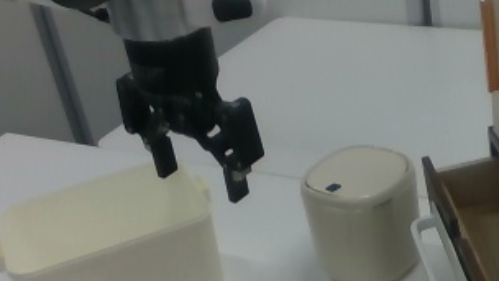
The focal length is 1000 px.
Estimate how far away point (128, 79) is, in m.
0.92
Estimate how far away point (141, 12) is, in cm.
80.2
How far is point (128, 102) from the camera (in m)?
0.93
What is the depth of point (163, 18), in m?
0.81
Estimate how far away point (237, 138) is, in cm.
86.6
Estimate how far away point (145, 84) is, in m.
0.85
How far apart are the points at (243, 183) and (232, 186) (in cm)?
1.1
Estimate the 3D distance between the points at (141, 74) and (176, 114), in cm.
5.0
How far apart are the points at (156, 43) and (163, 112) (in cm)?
6.9
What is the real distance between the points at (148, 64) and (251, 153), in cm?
11.7
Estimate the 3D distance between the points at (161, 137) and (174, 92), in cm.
10.9
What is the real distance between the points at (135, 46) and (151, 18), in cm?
4.4
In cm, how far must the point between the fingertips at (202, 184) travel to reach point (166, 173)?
4.4
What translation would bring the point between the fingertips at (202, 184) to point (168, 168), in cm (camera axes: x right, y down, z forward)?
-3.7, -1.7, 1.7
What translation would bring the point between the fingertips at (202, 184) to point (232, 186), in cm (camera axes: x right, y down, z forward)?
3.5, 0.4, -4.0
